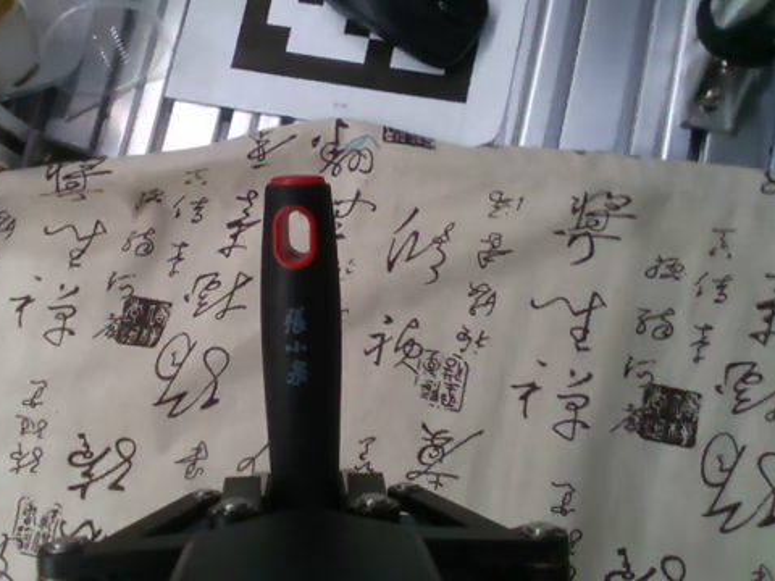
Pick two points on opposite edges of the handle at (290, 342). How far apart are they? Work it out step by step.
True size ~ 1.6 cm
Endpoints: (262, 342), (339, 342)
Size in the image = 339 - 262 = 77 px
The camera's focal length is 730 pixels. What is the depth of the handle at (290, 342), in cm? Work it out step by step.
Distance = focal length * true size / size in the image = 730 * 1.6 / 77 = 15.2 cm
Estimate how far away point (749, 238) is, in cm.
40.8
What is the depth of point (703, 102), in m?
0.42
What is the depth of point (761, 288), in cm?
40.4
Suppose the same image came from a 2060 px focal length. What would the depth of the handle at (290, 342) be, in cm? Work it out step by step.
Distance = focal length * true size / size in the image = 2060 * 1.6 / 77 = 42.8 cm
